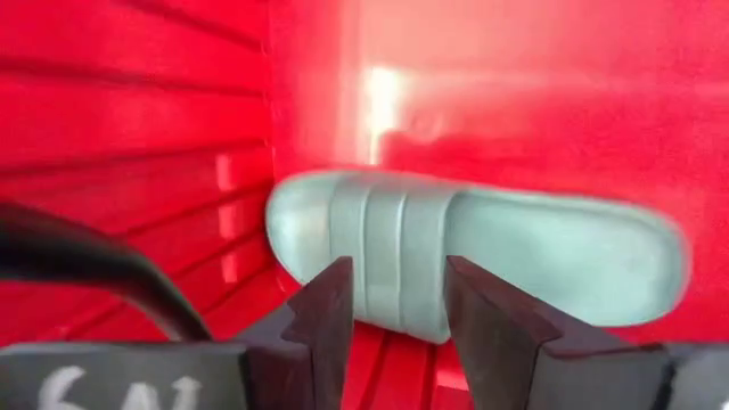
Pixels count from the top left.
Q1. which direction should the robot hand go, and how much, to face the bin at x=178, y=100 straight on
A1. Left: 0.104 meters, then up: 0.044 meters

